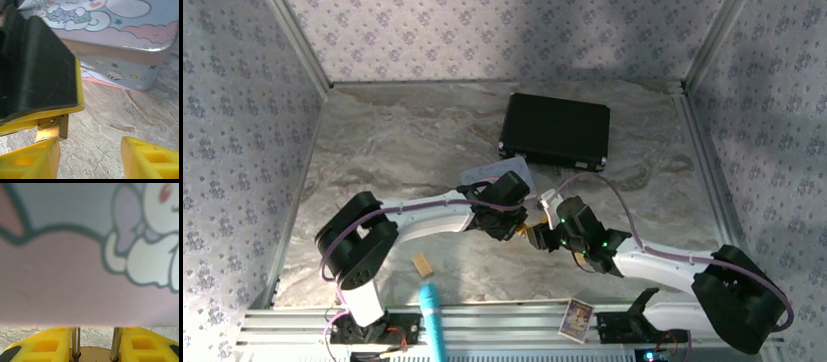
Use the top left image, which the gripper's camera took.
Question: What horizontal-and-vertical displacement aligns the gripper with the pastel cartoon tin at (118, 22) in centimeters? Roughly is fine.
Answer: 2 centimeters right and 7 centimeters up, roughly.

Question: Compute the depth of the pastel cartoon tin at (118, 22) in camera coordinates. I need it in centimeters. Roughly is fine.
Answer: The pastel cartoon tin at (118, 22) sits about 10 centimeters away.

